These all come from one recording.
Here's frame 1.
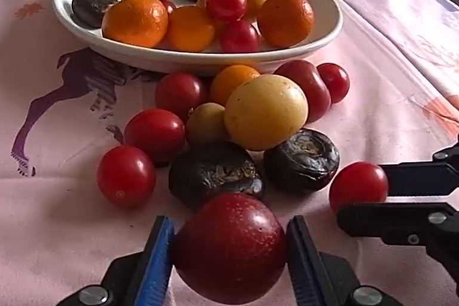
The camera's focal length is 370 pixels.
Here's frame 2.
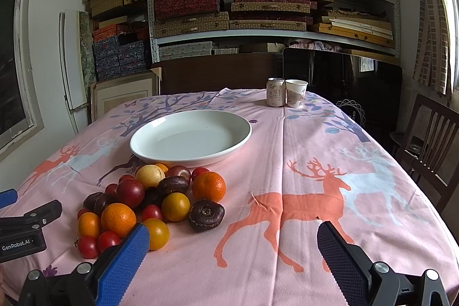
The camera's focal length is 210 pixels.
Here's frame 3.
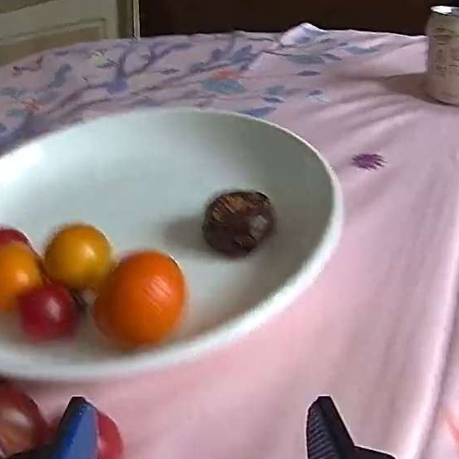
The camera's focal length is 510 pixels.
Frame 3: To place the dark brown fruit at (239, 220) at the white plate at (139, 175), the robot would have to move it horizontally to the left in the image.
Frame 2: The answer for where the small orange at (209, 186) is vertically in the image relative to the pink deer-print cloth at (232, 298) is up.
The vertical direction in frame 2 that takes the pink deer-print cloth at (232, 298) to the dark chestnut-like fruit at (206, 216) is up.
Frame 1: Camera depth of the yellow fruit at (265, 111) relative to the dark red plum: farther.
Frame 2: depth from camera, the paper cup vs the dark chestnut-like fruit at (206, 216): farther
